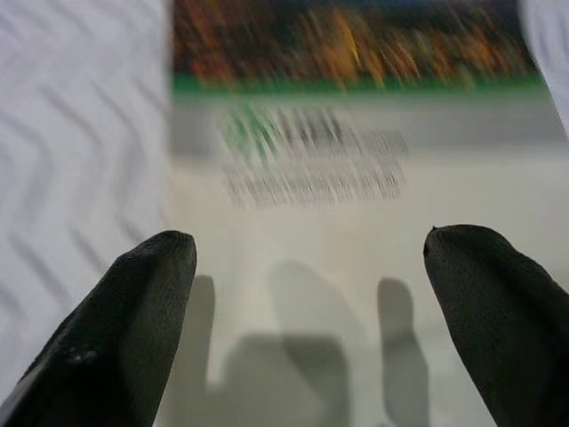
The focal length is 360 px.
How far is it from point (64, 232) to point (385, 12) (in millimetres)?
189

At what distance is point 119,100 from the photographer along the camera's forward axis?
0.166 meters

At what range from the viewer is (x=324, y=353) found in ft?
0.457

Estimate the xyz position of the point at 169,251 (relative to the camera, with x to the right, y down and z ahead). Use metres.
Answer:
(-0.028, 0.009, 0.083)

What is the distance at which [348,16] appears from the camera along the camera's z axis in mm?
188

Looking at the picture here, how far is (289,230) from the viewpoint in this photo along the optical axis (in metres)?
0.151

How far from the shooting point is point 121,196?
15.3cm

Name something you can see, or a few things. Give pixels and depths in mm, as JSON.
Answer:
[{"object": "cover", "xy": [302, 178], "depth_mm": 159}]

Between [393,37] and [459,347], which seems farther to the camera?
[393,37]

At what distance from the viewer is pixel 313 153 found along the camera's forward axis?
163mm

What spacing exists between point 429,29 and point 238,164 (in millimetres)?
127

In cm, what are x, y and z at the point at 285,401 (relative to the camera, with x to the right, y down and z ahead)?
(-0.1, 7.0, 13.3)

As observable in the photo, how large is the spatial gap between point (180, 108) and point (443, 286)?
13.4 centimetres

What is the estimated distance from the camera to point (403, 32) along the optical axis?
0.188m

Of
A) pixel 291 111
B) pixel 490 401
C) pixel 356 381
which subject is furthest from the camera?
pixel 291 111

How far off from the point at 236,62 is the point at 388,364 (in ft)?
0.496

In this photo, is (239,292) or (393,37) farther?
(393,37)

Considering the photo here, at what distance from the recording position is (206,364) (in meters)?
0.134
